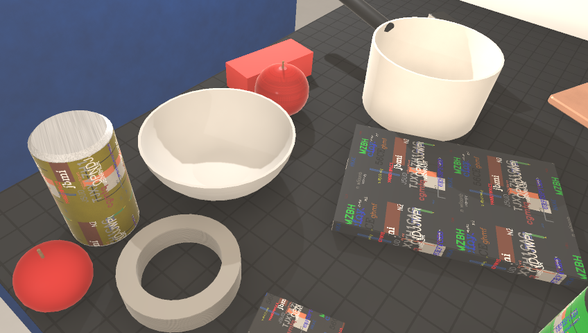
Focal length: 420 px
Which one is deeper in the image, the surface at (180, 102) or the can located at (86, 175)? The surface at (180, 102)
Which one is deeper in the image, the block located at (258, 60) or the bowl located at (217, 143)? The block
Which one is deeper in the image, the surface at (447, 160) or the surface at (299, 16)? The surface at (299, 16)
Which one is deeper in the image, the surface at (12, 316) or the surface at (243, 117)? The surface at (12, 316)
